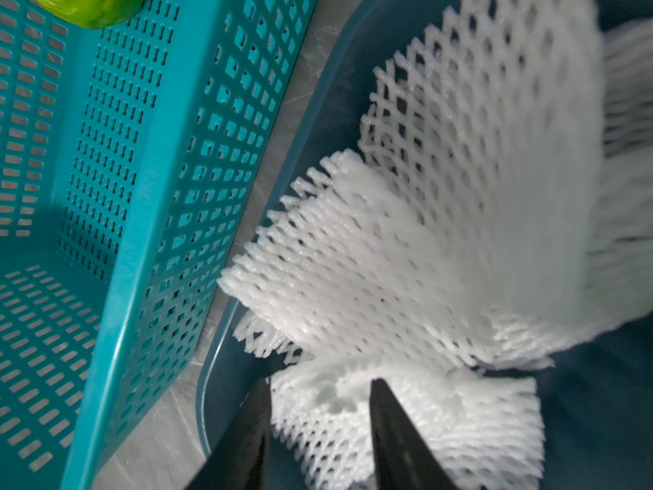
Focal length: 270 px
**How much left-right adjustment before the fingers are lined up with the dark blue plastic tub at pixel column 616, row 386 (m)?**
right: 0.124

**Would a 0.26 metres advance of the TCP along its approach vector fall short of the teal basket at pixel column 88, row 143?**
No

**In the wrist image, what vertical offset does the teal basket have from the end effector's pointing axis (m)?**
up: 0.050

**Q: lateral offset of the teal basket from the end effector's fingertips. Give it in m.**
left: 0.204

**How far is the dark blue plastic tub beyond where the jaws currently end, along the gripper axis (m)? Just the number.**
0.013

